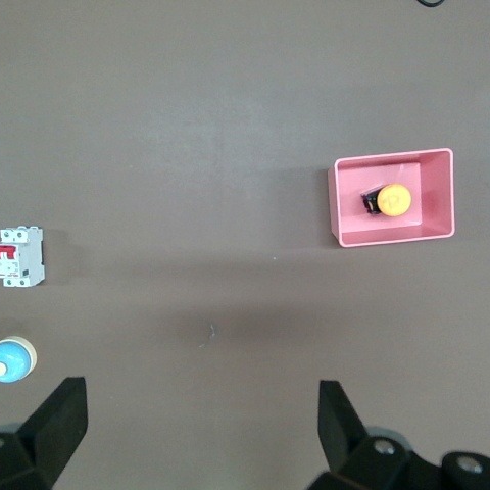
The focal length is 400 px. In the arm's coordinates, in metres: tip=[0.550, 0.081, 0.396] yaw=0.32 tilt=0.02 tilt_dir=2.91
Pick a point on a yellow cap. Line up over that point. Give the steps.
Yellow cap: pixel (394, 198)
Spot straight below the gripper: (226, 258)
Error right in the image ≈ 0.203 m
Error up in the image ≈ 0.082 m
Image right, in the arm's axes = (cos(yaw), sin(yaw)) = (cos(0.32), sin(0.32)) = (0.949, 0.315)
Image up, in the arm's axes = (-sin(yaw), cos(yaw)) = (-0.315, 0.949)
Move = error right · image right + error up · image up = 0.203 · (0.949, 0.315) + 0.082 · (-0.315, 0.949) = (0.167, 0.142) m
Target = tip + move = (0.550, 0.081) + (0.167, 0.142) = (0.717, 0.223) m
Length of the move = √(0.167² + 0.142²) = 0.219 m
Already lined up (within 0.02 m)? 0.219 ≥ 0.02, so no
